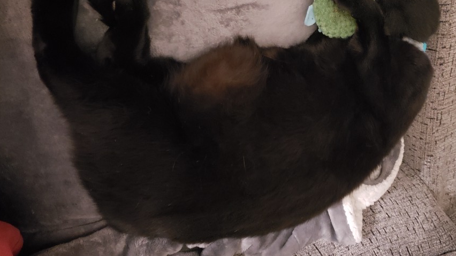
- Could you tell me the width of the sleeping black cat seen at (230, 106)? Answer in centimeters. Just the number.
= 21.3
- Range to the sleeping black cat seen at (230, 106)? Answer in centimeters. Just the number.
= 60.5
